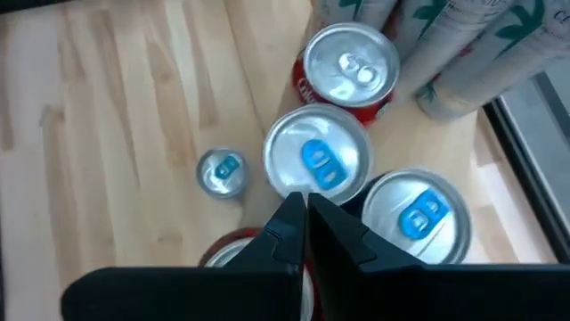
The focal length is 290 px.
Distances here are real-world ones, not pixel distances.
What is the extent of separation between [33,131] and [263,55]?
36.0 centimetres

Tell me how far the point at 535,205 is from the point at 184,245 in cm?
50.6

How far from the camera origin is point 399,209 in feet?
0.447

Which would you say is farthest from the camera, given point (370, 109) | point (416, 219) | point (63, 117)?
point (63, 117)

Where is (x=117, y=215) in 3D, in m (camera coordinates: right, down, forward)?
(-0.230, 0.079, 0.396)

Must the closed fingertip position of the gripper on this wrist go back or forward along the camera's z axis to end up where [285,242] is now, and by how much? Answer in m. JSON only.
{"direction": "back", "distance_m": 0.042}

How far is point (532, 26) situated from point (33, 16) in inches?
25.57

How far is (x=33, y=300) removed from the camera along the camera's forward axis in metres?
0.365

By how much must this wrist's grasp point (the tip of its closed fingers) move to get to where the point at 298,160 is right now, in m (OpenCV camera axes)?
(-0.003, -0.017, 0.033)

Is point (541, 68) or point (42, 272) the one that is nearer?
point (541, 68)

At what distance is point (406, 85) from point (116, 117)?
1.315 ft

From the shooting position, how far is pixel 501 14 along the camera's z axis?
182 mm

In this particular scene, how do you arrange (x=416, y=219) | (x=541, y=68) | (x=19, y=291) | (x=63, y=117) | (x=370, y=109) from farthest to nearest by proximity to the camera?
(x=63, y=117) > (x=19, y=291) > (x=541, y=68) > (x=370, y=109) > (x=416, y=219)

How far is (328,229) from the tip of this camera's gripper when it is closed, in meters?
0.033

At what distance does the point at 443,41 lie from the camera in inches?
7.54

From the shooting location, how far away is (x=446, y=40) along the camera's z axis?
0.623 ft

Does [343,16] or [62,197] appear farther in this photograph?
[62,197]

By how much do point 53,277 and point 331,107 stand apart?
0.435 metres

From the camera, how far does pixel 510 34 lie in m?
0.181

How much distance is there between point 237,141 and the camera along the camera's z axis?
42.9cm

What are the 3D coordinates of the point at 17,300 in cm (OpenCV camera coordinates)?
(-33.8, 18.2, 36.5)

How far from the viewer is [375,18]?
7.79 inches

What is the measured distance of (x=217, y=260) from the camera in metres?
0.138

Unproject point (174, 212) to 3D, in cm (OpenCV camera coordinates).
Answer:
(-15.2, 7.6, 40.0)

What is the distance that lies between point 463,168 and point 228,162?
0.232m

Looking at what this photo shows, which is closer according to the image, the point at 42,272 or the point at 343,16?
the point at 343,16

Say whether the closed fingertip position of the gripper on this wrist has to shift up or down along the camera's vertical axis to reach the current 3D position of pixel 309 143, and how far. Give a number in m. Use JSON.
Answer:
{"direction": "up", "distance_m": 0.026}
